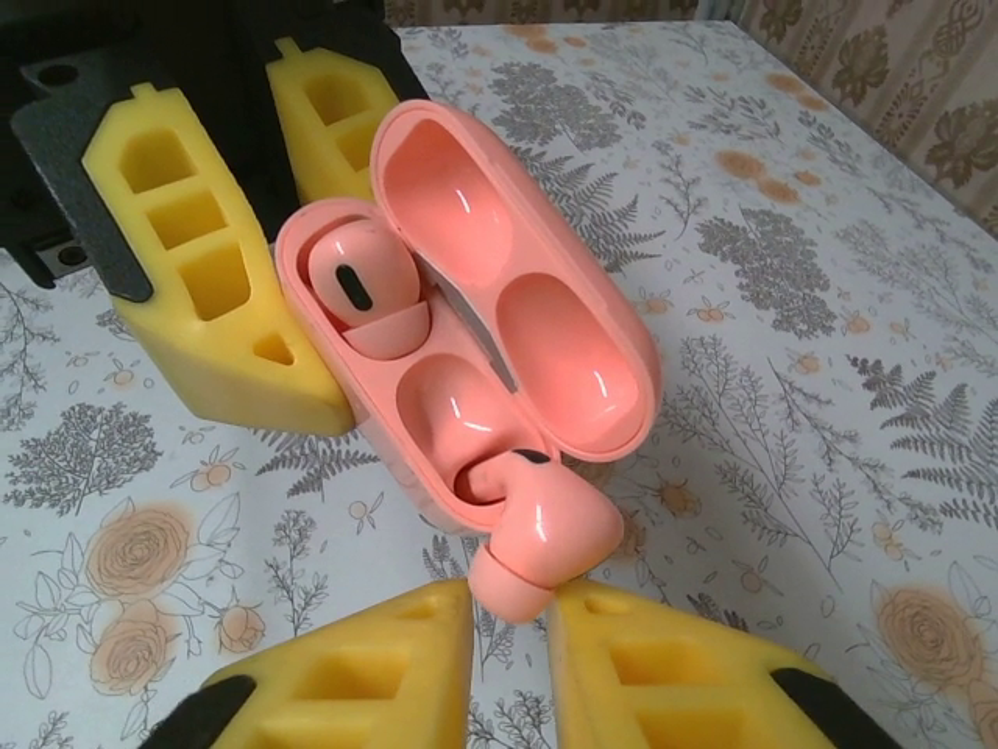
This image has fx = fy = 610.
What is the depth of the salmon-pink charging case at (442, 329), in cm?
9.2
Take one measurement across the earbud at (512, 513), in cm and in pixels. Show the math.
True size ≈ 2.1 cm
Edges: (473, 467), (568, 579)
Size in pixels = sqrt((568 - 473)^2 + (579 - 467)^2) = 147 px
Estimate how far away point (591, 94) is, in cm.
54.6
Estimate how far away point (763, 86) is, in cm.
59.3
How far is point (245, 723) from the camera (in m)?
0.06
